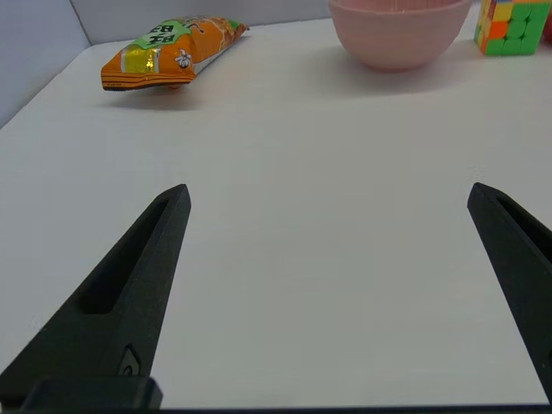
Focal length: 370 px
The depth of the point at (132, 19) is 59.3 centimetres.
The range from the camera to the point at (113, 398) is 5.9 centimetres.
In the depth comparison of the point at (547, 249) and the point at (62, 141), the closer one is the point at (547, 249).
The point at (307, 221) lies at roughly 25.4 centimetres from the camera.
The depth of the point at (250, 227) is 25.9 centimetres.
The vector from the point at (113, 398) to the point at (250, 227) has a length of 20.1 centimetres.
